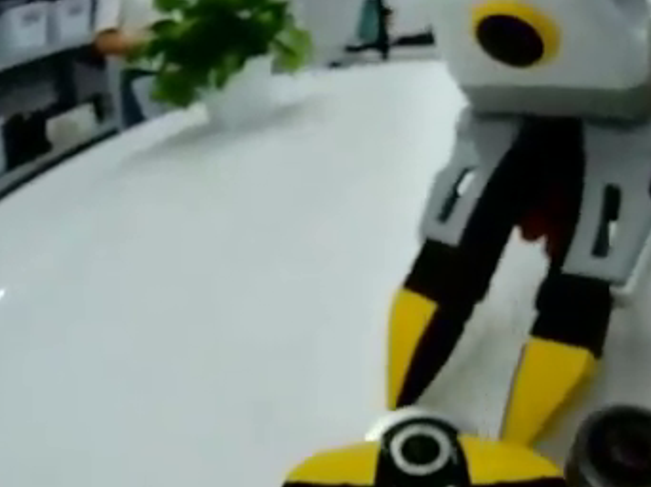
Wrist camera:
Q1. camera to the point at (84, 337) distance pls
A1. The depth is 23.3 cm.

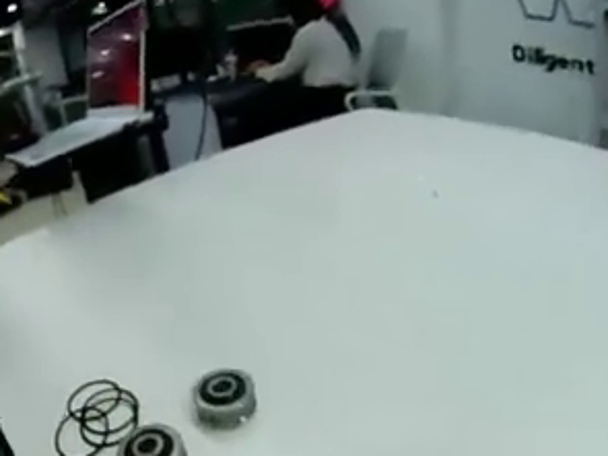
Q2. camera to the point at (211, 62) distance pls
A2. The depth is 275.2 cm.

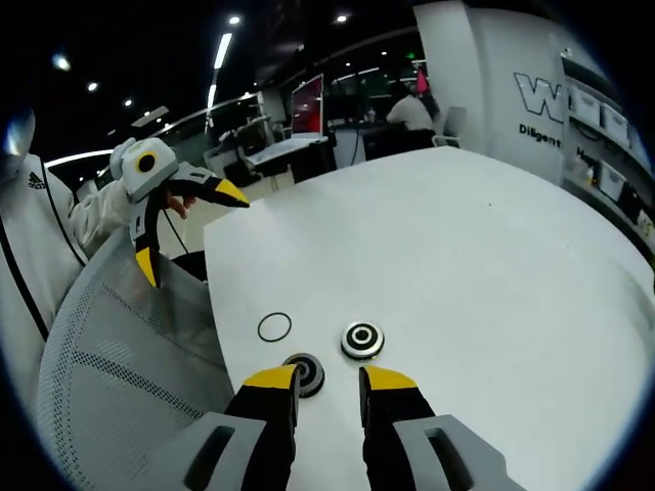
Q3. camera to the point at (379, 167) distance pls
A3. The depth is 66.8 cm.

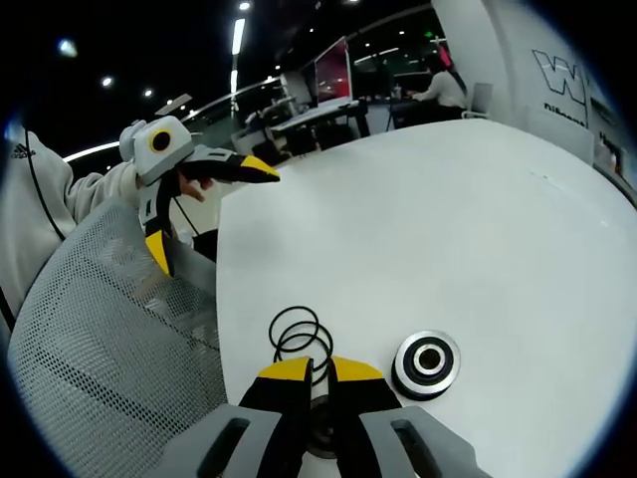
Q4. camera to the point at (302, 93) distance pls
A4. The depth is 362.4 cm.

